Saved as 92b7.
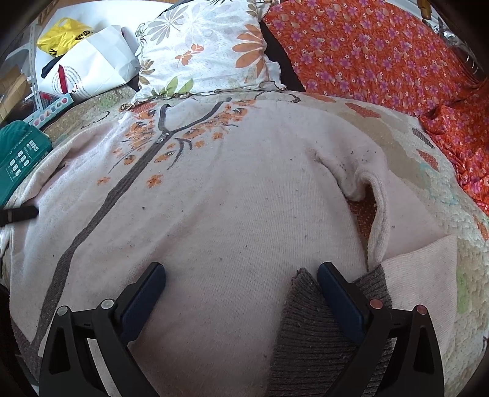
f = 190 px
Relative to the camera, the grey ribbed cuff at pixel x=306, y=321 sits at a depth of 8.1 centimetres.
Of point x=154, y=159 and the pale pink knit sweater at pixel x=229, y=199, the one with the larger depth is point x=154, y=159.
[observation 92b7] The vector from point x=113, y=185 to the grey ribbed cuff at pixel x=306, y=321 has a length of 22.0 centimetres.
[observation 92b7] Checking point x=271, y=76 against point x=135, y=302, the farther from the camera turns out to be point x=271, y=76.
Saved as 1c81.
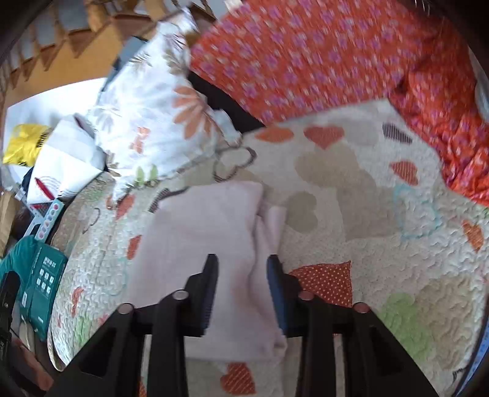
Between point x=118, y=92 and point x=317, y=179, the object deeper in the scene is point x=118, y=92.
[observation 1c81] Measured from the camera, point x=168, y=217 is 29.4 centimetres away.
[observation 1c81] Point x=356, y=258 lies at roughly 18.8 centimetres from the camera.
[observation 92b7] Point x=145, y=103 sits 41.7 centimetres from the camera.
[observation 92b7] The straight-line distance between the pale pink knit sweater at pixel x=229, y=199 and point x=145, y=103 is 47.5 centimetres.
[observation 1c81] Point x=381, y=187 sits 22.7 centimetres from the camera.
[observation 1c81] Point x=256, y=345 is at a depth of 12.7 centimetres.
